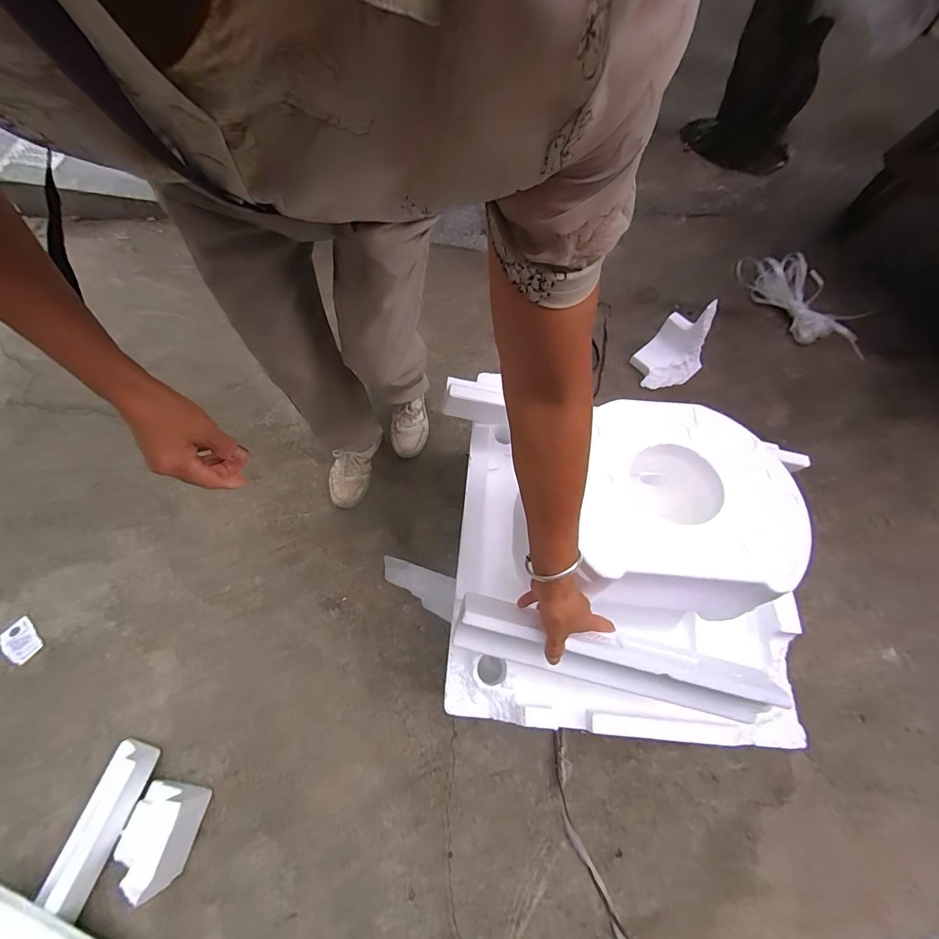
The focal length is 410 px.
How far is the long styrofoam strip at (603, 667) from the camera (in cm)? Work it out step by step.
Edges: (458, 618), (791, 706)
Physical size: about 42.9 cm
Apparent size = sqrt((791 - 458)^2 + (706 - 618)^2) = 344 px
Depth = focal length * physical size / apparent size = 410 * 42.9 / 344 = 51.1 cm
